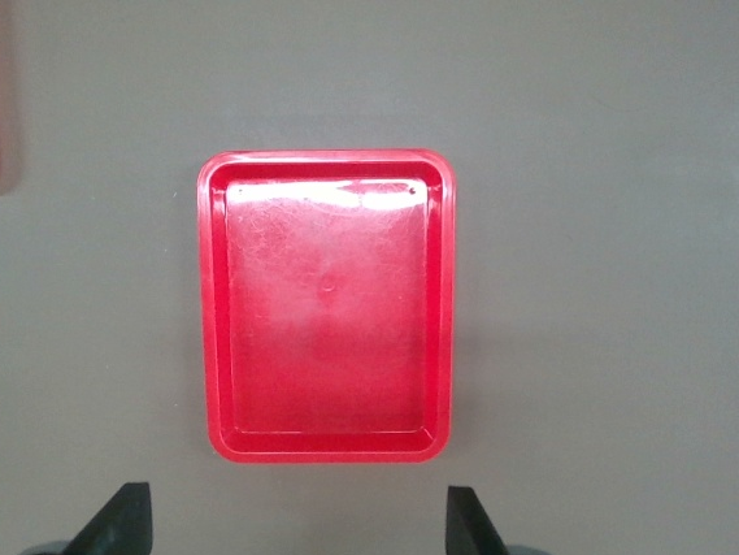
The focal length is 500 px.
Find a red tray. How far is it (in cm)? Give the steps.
Pixel: (329, 246)
Edges: (325, 151), (325, 460)
Apparent size = 460 - 151 = 309 px
True size: about 32.9 cm
Depth = focal length * true size / apparent size = 500 * 32.9 / 309 = 53.2 cm
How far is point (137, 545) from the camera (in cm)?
14.0
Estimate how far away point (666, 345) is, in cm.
56.0
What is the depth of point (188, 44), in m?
0.524
